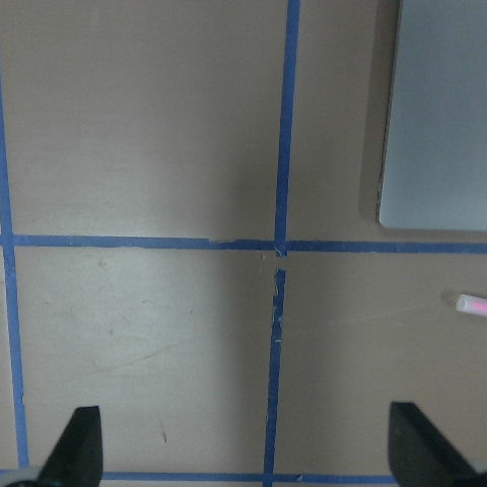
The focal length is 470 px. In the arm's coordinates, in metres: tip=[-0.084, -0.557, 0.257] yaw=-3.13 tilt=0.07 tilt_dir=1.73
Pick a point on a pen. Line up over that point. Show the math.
Pen: pixel (472, 304)
Where the gripper would land: (218, 257)
Error right in the image: about 0.226 m
Error up in the image: about -0.048 m
Image right, in the arm's axes = (cos(yaw), sin(yaw)) = (cos(-3.13), sin(-3.13)) = (-1.000, -0.012)
Image up, in the arm's axes = (-sin(yaw), cos(yaw)) = (0.012, -1.000)
Move = error right * image right + error up * image up = 0.226 * (-1.000, -0.012) + (-0.048) * (0.012, -1.000) = (-0.227, 0.045) m
Goal = tip + move = (-0.084, -0.557) + (-0.227, 0.045) = (-0.311, -0.512) m
Distance to move = sqrt((-0.227)^2 + 0.045^2) = 0.231 m
Lined up to begin with (within 0.02 m)? 0.231 >= 0.02, so no
